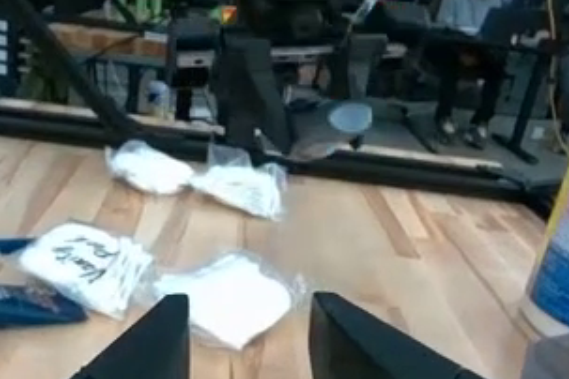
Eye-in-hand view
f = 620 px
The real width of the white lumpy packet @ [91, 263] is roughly 8.0 cm.
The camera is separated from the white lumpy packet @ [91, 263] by 43.4 cm.
